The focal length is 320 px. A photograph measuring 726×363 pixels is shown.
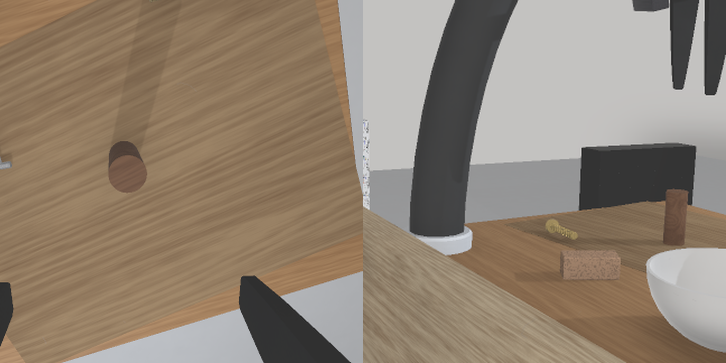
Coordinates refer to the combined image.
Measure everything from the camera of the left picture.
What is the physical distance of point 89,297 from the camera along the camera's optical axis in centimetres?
33.3

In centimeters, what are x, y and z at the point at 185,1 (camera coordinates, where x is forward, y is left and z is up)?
(27.6, -0.3, 15.4)

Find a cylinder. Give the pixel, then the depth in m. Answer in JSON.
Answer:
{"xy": [126, 167], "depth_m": 0.231}

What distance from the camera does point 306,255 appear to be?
14.69 inches

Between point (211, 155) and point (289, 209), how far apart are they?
4.11 inches

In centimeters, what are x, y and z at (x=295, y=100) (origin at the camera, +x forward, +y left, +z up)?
(32.2, -10.6, 7.7)

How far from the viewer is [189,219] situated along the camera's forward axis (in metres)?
0.33

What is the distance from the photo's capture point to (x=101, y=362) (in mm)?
1152

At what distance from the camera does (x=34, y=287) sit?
317mm

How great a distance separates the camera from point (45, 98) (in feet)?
0.89

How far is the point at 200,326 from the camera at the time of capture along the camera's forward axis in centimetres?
119.3

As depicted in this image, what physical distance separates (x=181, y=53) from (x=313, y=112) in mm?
140

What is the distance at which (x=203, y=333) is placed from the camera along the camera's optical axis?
1.21 metres
